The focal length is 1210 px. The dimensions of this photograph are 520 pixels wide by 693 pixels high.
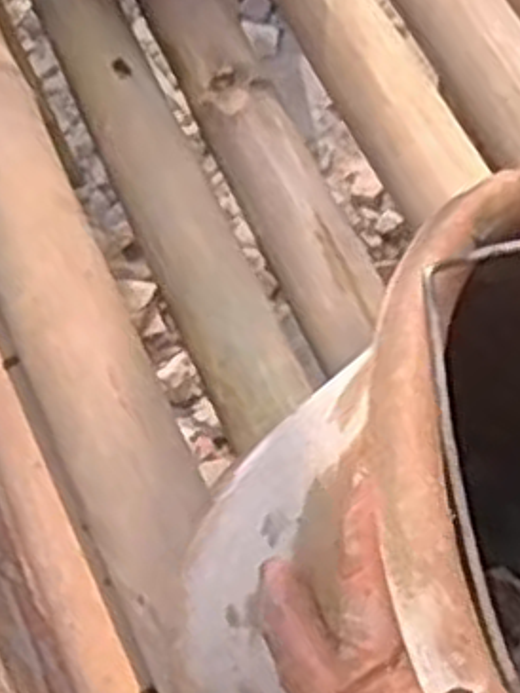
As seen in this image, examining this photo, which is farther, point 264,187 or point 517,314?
point 264,187

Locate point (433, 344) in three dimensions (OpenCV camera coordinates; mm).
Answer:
(46, 0, 319)

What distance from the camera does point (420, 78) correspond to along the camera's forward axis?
0.689m

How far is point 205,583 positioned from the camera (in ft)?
1.375

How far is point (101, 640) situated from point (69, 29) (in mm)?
356

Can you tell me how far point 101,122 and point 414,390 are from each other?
1.432 feet

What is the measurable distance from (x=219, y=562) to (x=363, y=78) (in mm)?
361

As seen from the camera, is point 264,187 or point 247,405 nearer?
point 247,405

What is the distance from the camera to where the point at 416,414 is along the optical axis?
0.309 m

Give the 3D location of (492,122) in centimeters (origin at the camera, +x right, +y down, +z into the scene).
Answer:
(13.2, -12.6, 68.6)

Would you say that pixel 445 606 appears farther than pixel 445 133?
No

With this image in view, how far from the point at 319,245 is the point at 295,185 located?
4.0 cm

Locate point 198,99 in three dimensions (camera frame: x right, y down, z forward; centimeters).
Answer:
(-3.5, -14.2, 71.3)

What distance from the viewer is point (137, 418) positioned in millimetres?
592

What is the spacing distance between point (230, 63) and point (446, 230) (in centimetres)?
39.2

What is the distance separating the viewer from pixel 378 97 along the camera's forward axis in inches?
26.92

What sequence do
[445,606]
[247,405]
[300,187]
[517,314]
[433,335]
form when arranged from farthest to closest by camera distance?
1. [300,187]
2. [247,405]
3. [517,314]
4. [433,335]
5. [445,606]

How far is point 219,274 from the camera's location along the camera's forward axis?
647 millimetres

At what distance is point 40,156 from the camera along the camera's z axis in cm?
65.9

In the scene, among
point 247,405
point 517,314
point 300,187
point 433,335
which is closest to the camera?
point 433,335

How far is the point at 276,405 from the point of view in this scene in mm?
608

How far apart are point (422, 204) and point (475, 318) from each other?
0.218m

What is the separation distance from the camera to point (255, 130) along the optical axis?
69.1 centimetres
